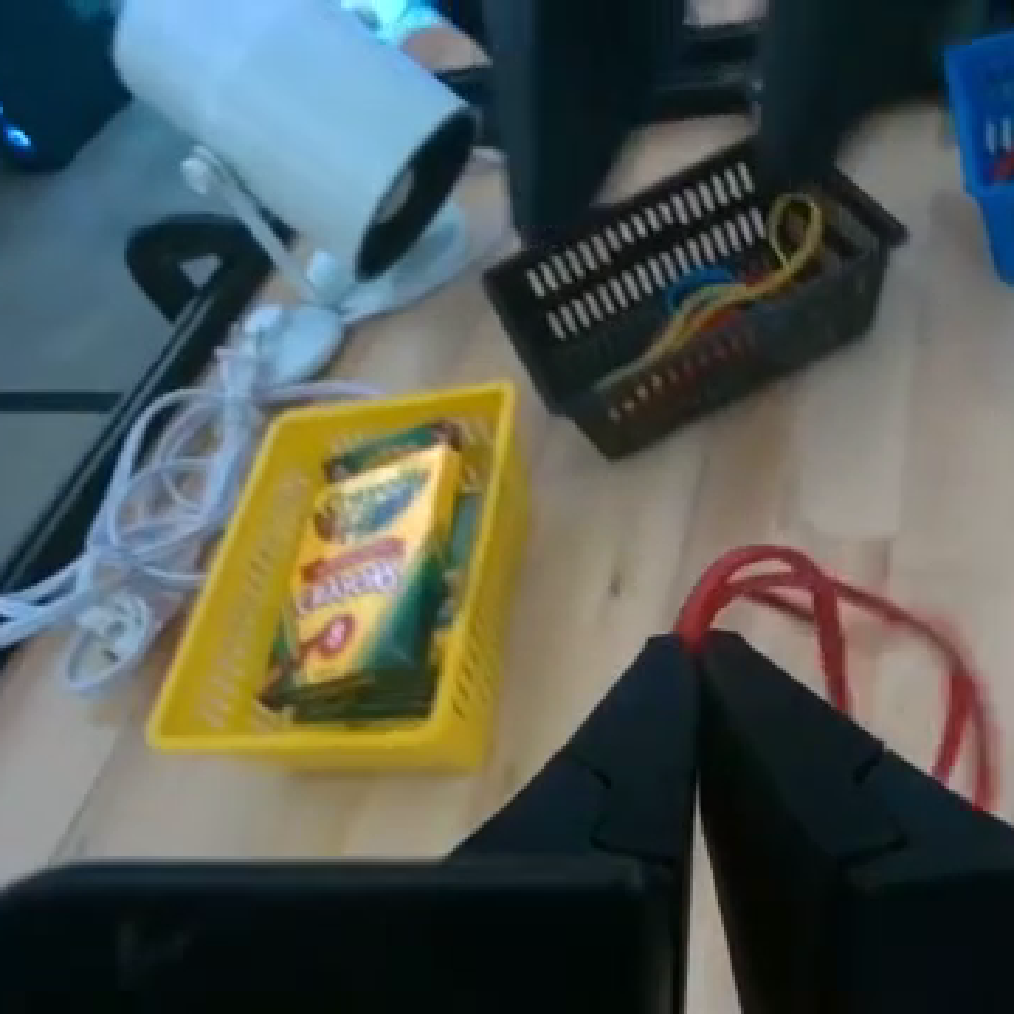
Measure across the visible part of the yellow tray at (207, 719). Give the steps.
True span ≈ 11.6 cm
Edges: (218, 554), (512, 588)
Apparent span = √((512 − 218)² + (588 − 554)²) = 296 px
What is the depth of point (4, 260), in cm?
276.6
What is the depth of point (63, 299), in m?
2.497
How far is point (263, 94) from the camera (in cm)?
42.4
